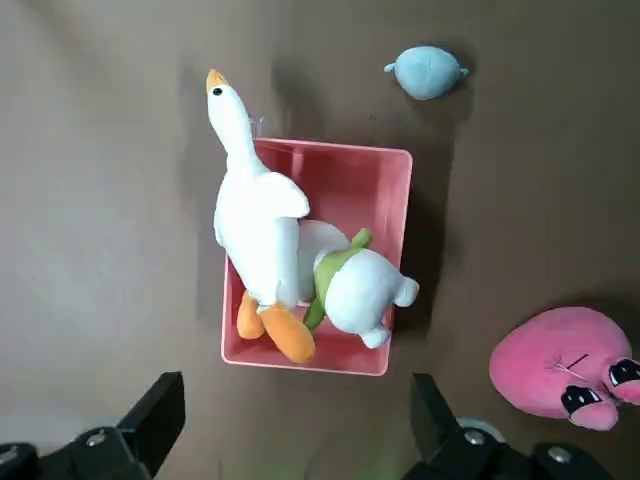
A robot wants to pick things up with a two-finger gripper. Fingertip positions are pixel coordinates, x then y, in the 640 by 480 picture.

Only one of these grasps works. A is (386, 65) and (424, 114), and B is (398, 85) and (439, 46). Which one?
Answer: B

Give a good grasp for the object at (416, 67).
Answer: [[404, 48], [444, 96]]

